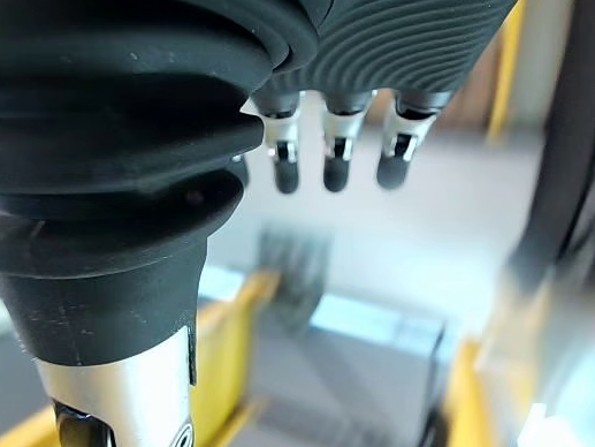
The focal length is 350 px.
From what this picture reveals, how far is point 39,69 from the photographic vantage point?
0.148 ft

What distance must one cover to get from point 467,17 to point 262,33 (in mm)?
45

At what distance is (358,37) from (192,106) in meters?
0.04

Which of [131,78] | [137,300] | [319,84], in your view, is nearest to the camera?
[131,78]

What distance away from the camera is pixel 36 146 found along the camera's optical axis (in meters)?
0.05

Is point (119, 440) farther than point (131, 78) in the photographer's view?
Yes

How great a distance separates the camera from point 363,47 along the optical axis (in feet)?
0.26

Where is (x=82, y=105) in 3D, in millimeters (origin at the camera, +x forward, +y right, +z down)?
(51, -32, -18)

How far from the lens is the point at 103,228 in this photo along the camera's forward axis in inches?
2.37

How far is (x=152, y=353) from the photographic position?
79 millimetres

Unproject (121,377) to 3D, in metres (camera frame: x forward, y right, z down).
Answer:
(0.076, -0.039, 0.034)

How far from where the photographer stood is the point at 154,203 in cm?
6.5

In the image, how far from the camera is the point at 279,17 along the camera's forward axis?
0.06 meters

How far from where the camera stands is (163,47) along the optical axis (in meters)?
0.05

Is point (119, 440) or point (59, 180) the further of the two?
point (119, 440)

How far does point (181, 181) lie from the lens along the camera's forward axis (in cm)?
6.8

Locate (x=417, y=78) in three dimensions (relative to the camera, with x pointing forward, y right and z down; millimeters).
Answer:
(93, 32, -38)

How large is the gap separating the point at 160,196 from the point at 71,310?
29 millimetres

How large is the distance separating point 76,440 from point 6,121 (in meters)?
0.07

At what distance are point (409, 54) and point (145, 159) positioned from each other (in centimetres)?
6.4

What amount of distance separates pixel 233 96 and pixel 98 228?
1.34 inches

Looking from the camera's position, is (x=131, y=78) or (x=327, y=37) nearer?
(x=131, y=78)

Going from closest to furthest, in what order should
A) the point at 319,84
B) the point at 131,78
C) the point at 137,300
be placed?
the point at 131,78 → the point at 137,300 → the point at 319,84
